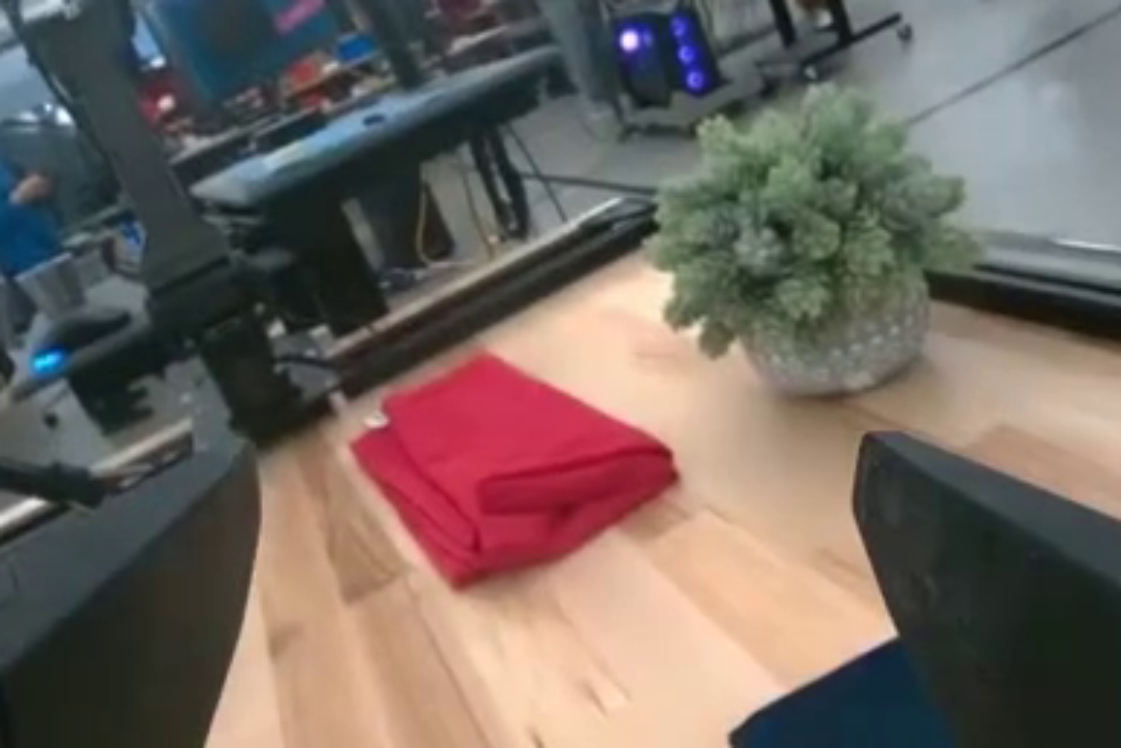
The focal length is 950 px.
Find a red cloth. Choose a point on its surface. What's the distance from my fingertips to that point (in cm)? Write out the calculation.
Where the fingertips would meet: at (559, 467), depth ≈ 10.9 cm
Red cloth: at (508, 472), depth ≈ 47.0 cm
Forward = object depth - fingertip depth = 47.0 - 10.9 = 36.1 cm
Right of the fingertips ≈ 0.9 cm
Down from the fingertips ≈ 6.4 cm
Distance = √(forward² + right² + down²) = √(36.1² + 0.9² + 6.4²) = 36.7 cm
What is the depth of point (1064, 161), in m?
2.62
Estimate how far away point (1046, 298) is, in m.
0.45
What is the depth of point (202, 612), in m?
0.09
